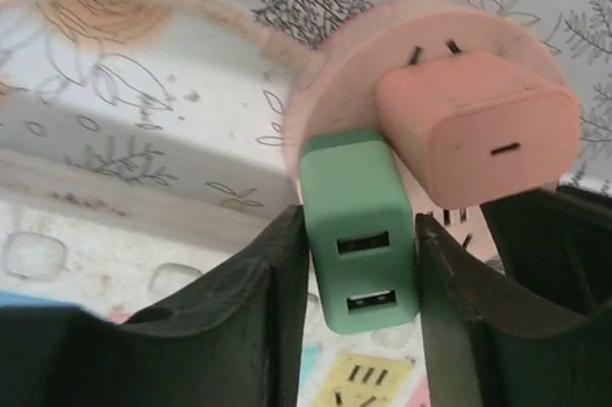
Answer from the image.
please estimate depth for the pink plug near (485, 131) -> about 0.123m
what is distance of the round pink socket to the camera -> about 0.152m
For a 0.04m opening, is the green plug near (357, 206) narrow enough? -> yes
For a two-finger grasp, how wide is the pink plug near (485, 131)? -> about 0.048m
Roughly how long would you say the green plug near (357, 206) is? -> about 0.057m
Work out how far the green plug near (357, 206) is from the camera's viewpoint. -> about 0.121m
